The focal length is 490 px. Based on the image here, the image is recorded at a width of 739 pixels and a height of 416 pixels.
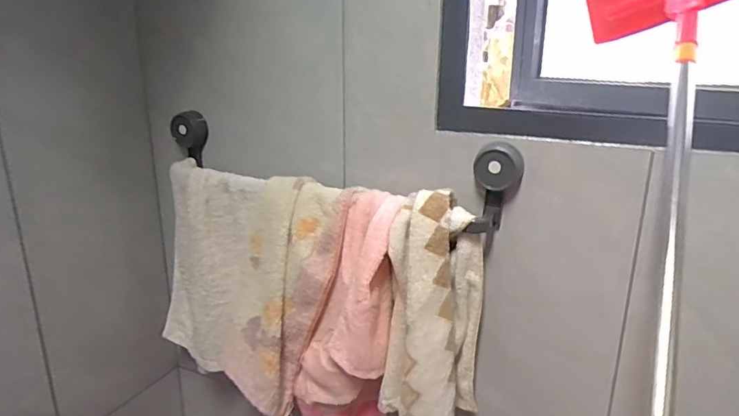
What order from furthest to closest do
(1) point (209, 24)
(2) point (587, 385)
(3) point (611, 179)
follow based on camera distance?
1. (1) point (209, 24)
2. (2) point (587, 385)
3. (3) point (611, 179)

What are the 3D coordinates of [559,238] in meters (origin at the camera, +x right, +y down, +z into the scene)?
(0.248, 0.040, 0.639)

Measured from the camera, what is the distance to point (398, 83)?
2.241 ft

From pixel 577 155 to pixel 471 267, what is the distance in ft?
0.638

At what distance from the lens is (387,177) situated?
2.377 ft

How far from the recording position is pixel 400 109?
68.7cm

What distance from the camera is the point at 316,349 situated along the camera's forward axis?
742 millimetres

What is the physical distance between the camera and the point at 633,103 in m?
0.713

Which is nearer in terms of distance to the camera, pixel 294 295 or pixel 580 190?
pixel 580 190

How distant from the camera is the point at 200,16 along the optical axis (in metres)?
0.907

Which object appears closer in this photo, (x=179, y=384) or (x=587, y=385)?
(x=587, y=385)

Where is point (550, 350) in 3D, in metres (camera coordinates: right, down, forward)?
(0.258, 0.202, 0.700)

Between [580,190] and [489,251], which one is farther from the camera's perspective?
[489,251]

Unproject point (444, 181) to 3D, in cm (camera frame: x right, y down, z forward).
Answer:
(10.4, -3.6, 67.8)

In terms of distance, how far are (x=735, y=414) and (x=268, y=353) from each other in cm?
60.8

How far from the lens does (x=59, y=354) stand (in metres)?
0.870

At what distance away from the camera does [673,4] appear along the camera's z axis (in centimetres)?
59.6

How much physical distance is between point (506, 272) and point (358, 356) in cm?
23.3

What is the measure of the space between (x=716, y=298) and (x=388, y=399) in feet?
1.432

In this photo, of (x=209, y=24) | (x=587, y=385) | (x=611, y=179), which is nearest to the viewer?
(x=611, y=179)

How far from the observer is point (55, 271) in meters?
0.907

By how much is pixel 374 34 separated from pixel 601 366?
551mm

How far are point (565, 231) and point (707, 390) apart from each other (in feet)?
0.831
